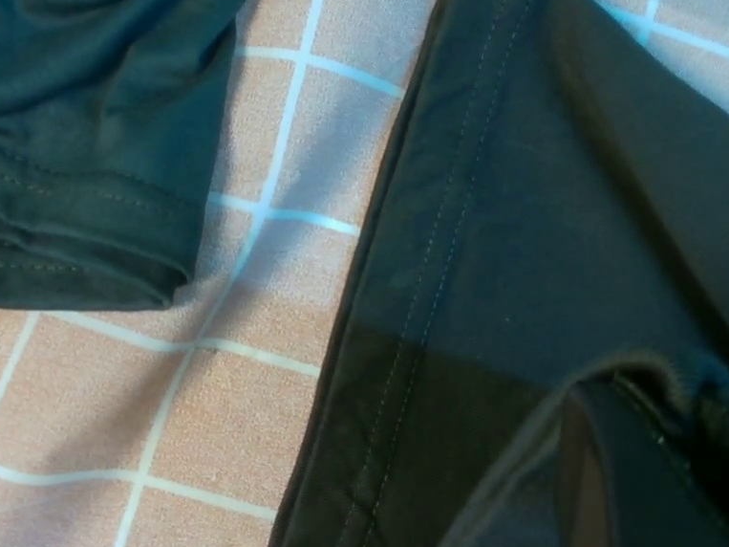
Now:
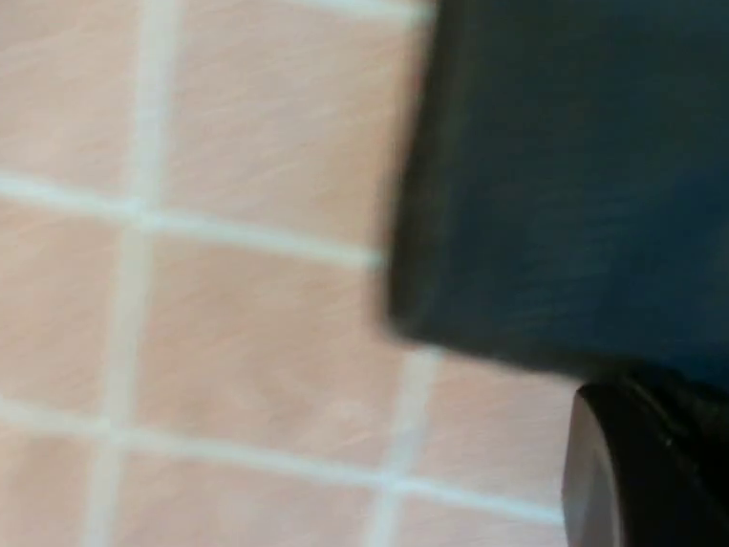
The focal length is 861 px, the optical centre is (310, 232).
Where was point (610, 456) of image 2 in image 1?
on the gripper
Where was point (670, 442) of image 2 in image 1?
on the gripper
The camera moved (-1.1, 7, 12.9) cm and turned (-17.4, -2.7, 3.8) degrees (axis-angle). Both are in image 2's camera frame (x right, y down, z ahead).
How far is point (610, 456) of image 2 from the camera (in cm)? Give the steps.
Same point in image 1: it moves with the camera, so can't triangulate
Depth by eye ≈ 9.8 cm
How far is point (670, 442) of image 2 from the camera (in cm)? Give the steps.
Same point in image 1: it moves with the camera, so can't triangulate
Depth by eye ≈ 9.8 cm
